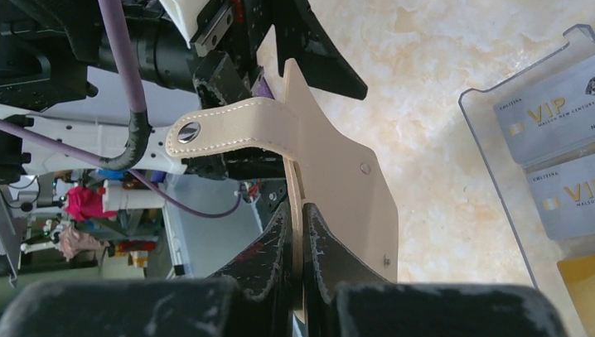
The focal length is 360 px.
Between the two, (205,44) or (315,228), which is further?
(205,44)

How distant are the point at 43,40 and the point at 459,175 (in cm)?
35.3

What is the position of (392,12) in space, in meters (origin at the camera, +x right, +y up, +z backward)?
(0.114, 0.187, -0.419)

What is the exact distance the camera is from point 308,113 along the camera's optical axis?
16.0cm

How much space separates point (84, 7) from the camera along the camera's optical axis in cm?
19.9

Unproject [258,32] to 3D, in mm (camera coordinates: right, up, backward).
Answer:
(-26, 90, -237)

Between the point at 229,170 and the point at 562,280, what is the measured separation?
0.270m

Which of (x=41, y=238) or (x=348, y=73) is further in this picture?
(x=41, y=238)

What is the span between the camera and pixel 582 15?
26.5cm

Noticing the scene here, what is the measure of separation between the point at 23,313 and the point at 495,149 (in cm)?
35.1

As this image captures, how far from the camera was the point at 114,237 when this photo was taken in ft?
11.852

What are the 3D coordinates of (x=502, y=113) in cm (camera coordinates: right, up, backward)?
(17.6, 4.7, -29.8)

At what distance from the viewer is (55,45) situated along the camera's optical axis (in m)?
0.237

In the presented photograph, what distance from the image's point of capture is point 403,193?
1.309 ft

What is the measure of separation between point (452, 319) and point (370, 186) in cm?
16.4

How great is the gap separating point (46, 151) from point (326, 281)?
48.4cm

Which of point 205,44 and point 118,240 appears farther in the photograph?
point 118,240

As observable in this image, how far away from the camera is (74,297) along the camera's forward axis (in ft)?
0.109

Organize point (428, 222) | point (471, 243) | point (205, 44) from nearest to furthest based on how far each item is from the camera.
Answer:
point (205, 44), point (471, 243), point (428, 222)

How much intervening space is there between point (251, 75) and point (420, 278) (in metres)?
0.274

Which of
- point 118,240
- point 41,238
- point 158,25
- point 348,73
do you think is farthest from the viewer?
point 118,240

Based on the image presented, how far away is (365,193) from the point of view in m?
0.188

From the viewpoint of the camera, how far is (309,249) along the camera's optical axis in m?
0.096
